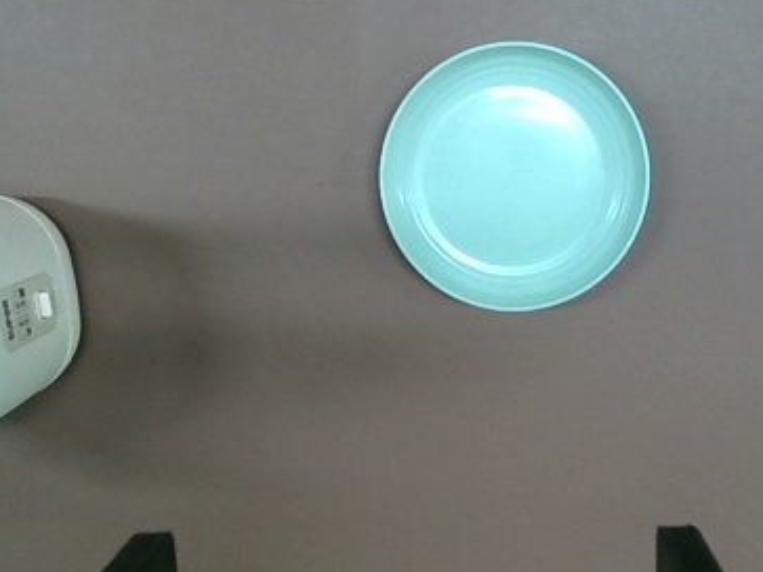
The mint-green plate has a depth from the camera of 60.6 centimetres.
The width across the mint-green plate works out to 19.6 centimetres.
